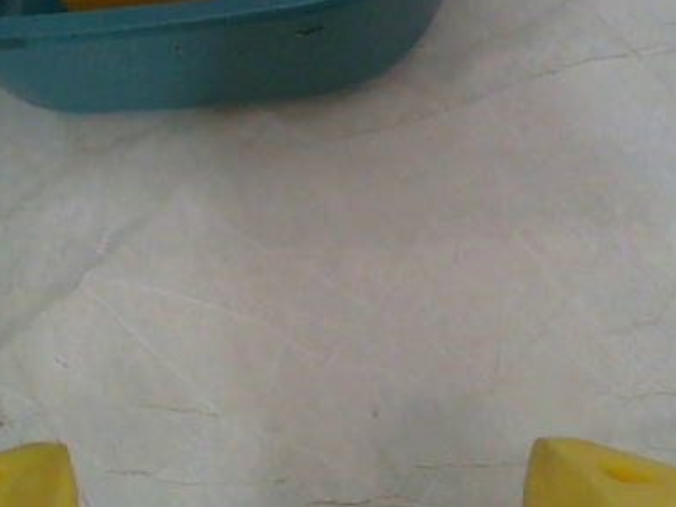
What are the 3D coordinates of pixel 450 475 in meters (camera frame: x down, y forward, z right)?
(0.053, 0.172, 0.027)

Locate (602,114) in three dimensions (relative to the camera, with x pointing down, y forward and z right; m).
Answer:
(-0.037, 0.190, 0.070)

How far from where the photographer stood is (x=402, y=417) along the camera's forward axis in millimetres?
177

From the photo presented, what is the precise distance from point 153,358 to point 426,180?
0.09 m

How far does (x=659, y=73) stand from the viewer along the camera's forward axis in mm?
191

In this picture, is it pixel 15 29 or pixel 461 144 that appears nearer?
pixel 15 29

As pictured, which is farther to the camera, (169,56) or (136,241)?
(136,241)

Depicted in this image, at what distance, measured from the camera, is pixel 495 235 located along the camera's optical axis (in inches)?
7.29

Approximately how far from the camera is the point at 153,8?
13.6 centimetres

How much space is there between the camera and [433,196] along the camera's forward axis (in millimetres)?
190

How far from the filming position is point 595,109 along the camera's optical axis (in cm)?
19.1

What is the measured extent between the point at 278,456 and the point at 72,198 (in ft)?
0.31

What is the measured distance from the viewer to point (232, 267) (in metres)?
0.19

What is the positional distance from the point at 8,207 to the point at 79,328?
1.81 inches

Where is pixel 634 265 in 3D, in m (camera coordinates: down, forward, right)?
(0.003, 0.180, 0.073)

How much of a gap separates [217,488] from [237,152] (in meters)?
0.09

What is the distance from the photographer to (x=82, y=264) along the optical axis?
196 millimetres

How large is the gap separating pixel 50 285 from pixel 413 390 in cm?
10.6

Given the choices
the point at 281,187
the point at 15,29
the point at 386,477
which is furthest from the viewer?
the point at 281,187

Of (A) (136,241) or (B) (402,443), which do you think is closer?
(B) (402,443)

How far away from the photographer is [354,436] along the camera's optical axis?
0.580ft

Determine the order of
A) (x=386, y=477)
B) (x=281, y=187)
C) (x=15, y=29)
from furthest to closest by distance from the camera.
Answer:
(x=281, y=187)
(x=386, y=477)
(x=15, y=29)

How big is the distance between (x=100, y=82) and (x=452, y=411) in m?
0.12
